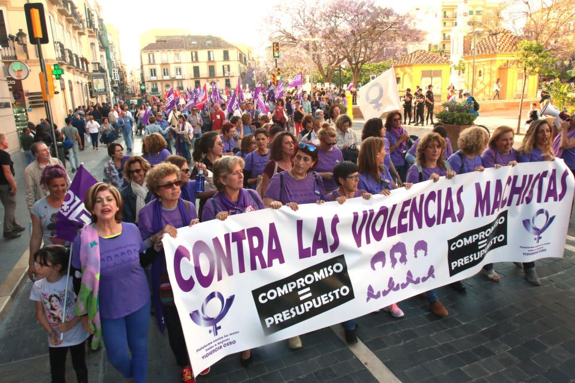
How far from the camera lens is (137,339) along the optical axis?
10.2ft

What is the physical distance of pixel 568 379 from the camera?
3.27m

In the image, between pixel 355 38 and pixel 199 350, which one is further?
pixel 355 38

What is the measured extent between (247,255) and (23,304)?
3.35 meters

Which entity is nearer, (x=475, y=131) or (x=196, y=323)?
(x=196, y=323)

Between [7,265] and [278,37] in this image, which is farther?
[278,37]

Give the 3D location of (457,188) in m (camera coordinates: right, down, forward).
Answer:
(1.72, -0.03, 4.32)

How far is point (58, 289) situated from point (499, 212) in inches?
164

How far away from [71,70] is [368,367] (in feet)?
110

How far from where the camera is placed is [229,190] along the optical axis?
3.63m

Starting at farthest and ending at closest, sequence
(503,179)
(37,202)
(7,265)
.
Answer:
(7,265)
(503,179)
(37,202)

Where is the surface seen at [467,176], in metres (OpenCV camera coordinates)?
(1.83, -0.15, 4.36)

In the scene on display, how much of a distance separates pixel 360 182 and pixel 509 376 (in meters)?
2.08

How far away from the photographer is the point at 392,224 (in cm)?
404

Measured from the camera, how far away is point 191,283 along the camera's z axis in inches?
127

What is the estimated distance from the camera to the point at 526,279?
4.90 m

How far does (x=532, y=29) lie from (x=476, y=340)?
30.8 metres

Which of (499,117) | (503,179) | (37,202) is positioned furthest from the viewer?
(499,117)

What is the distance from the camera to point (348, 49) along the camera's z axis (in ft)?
108

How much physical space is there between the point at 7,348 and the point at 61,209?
173cm

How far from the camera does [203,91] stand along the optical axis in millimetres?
19297

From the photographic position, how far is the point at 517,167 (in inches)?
180

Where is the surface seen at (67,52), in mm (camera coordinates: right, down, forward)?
(-15473, -9789, 30094)
